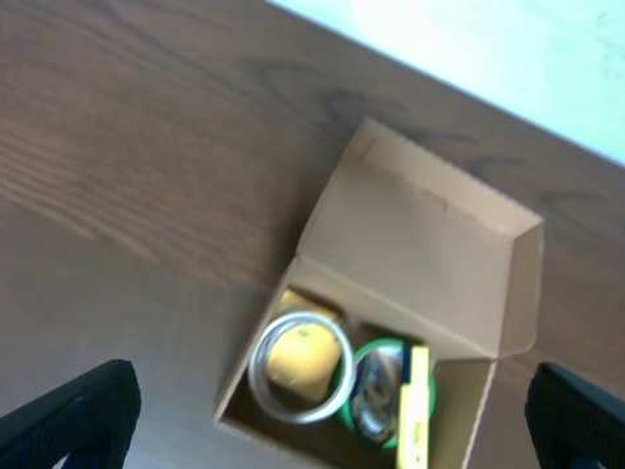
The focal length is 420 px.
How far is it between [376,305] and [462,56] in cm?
35.1

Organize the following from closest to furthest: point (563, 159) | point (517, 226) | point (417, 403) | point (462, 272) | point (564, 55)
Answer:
1. point (417, 403)
2. point (462, 272)
3. point (517, 226)
4. point (564, 55)
5. point (563, 159)

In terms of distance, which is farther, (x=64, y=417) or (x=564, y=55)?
(x=564, y=55)

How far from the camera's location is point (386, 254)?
361 millimetres

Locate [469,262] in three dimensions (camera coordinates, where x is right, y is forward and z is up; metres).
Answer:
(0.146, 0.387, -0.026)

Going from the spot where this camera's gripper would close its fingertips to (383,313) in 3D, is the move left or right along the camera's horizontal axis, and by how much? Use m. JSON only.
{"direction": "right", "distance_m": 0.059}

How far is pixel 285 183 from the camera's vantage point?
0.46 metres

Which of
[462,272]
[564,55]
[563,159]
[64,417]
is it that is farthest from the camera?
[563,159]

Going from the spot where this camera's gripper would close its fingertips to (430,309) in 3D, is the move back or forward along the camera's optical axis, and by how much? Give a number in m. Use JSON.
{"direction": "forward", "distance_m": 0.253}

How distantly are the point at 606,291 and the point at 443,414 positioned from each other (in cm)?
30.2

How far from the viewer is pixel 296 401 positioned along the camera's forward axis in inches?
15.58

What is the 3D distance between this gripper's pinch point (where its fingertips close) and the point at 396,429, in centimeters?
29.6

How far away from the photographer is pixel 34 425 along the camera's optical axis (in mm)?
66

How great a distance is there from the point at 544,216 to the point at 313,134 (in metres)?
0.31

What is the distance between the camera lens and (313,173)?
47.3cm

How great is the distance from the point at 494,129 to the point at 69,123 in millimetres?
499

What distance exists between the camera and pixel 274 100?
1.604 ft

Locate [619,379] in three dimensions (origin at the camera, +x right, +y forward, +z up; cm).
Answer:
(36.7, 48.5, -17.4)

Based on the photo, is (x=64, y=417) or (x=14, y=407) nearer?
(x=64, y=417)

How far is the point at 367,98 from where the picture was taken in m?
0.52

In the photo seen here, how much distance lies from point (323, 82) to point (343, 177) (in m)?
0.18

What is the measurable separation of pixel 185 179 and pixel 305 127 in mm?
147

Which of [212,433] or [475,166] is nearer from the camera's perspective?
[212,433]

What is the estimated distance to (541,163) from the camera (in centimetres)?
55.1

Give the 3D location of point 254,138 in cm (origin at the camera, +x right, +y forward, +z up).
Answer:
(-6.3, 46.9, 10.5)

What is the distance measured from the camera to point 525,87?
0.53 meters

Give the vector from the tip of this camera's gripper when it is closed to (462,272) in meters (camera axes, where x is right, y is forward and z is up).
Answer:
(0.134, 0.284, -0.001)
